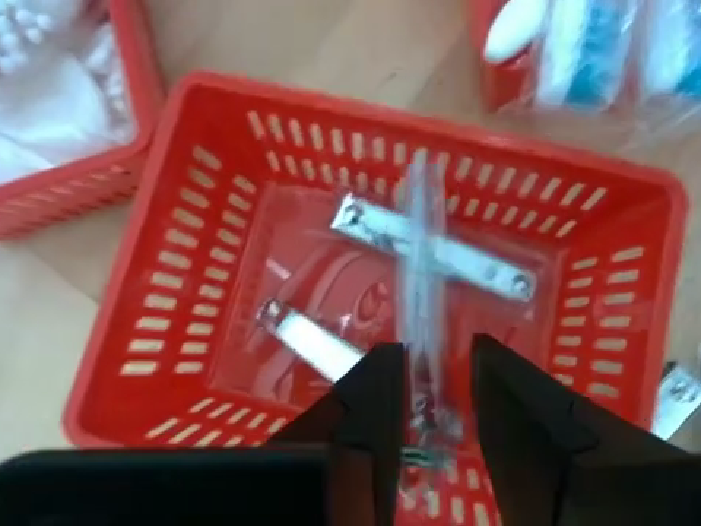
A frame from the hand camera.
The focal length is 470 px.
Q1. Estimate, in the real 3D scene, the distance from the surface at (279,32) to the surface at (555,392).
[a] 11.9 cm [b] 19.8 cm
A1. [b] 19.8 cm

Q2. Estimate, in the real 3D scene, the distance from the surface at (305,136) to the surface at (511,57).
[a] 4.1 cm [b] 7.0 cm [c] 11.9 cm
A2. [b] 7.0 cm

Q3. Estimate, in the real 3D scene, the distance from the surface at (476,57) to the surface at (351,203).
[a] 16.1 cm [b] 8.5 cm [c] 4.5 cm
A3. [b] 8.5 cm

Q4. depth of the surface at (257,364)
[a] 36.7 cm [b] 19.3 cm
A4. [b] 19.3 cm

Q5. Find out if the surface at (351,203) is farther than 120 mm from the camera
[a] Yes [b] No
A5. [a] Yes

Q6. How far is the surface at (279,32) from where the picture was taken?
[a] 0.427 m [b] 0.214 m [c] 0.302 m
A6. [b] 0.214 m

